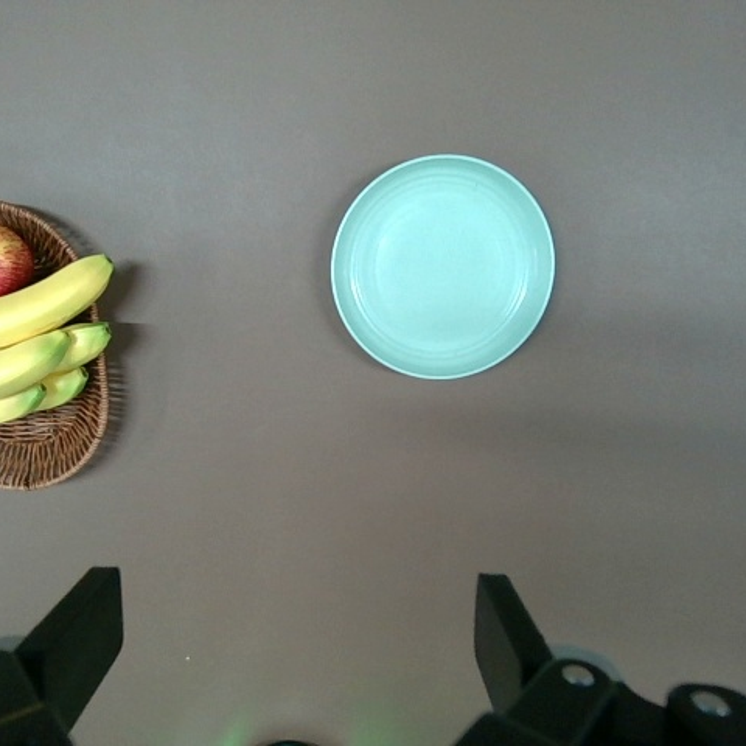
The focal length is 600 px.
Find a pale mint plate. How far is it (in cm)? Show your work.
Pixel: (445, 244)
Opposite edges: (331, 267), (554, 267)
Size in pixels = 554 − 331 = 223 px
True size ≈ 19.9 cm
Depth = focal length × true size ÷ size in pixels = 600 × 19.9 ÷ 223 = 53.5 cm
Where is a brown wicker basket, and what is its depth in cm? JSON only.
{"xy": [33, 451], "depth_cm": 61.1}
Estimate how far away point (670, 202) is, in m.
0.541
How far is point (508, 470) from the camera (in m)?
0.603
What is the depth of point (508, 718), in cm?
8.7
